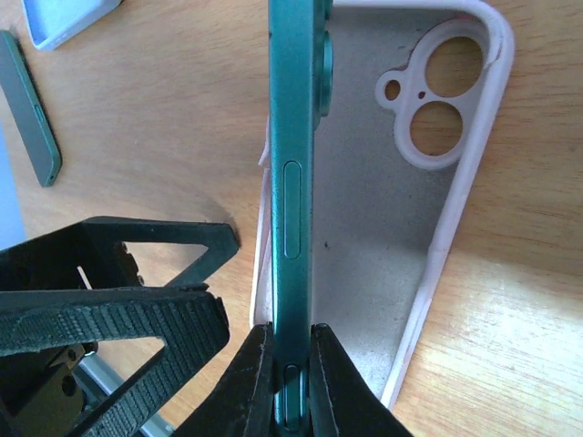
Which is closer to the camera if you compare the phone located at (294, 163) and the pale pink case located at (383, 265)?
phone
Which is closer to the camera if you compare the surface at (414, 394) and the surface at (398, 76)?
surface at (398, 76)
Which is closer to the camera if you compare the surface at (334, 340) and the surface at (388, 259)?
surface at (334, 340)
Which is closer to the camera if you compare the surface at (74, 390) and the surface at (120, 179)?
surface at (74, 390)
Say whether the surface at (163, 218) is located less than 31 cm from the camera that shot this.
yes
Could you work out the distance between the pale pink case located at (383, 265) and the phone located at (294, 163), in centimeters? Number only.
8.4
Estimate the true distance between the surface at (414, 394) and the surface at (120, 179). In centimeters, please. Number only.
23.5
